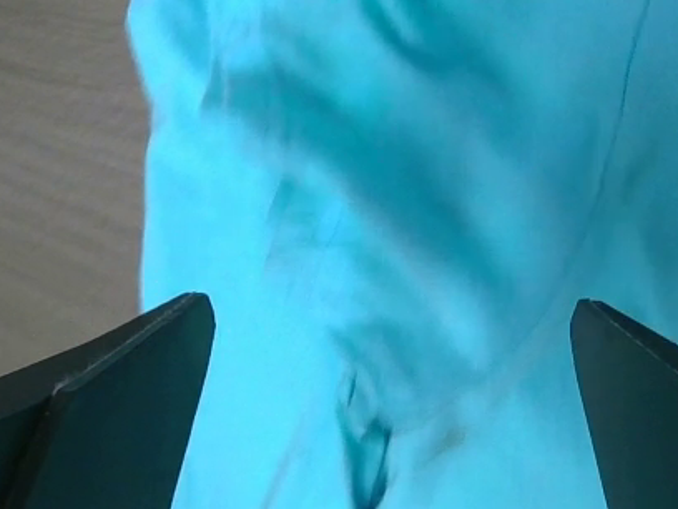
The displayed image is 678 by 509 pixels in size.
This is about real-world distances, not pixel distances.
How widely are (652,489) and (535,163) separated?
0.10 m

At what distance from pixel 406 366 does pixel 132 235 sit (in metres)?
0.13

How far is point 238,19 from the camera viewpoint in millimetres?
207

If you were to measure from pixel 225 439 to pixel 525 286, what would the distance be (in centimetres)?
14.4

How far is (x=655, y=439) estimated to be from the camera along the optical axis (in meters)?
0.10

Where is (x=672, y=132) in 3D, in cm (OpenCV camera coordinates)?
(8.2, -3.0, 15.2)

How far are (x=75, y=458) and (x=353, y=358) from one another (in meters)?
0.13

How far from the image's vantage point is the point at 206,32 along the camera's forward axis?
8.70 inches

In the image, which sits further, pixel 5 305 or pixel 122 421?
pixel 5 305

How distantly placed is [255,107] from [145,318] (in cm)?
10.0

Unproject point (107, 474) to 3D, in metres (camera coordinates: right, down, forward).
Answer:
(-0.034, 0.033, 0.102)

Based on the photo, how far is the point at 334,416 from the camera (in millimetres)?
228

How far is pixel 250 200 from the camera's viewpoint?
22.7 centimetres

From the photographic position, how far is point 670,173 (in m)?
0.15

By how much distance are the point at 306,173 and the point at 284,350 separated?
0.224 ft

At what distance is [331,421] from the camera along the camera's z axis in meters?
0.23

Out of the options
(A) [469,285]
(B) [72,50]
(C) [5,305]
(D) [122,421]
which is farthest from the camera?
(C) [5,305]

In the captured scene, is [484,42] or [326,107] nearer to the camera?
[484,42]

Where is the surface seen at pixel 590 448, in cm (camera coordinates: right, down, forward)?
(7.2, 5.5, 18.2)

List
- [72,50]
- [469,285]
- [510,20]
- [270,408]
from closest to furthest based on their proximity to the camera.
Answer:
[510,20] < [469,285] < [270,408] < [72,50]

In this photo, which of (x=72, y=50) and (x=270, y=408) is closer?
(x=270, y=408)

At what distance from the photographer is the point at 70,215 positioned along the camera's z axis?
0.29 meters

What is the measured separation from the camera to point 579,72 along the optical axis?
16.1 centimetres
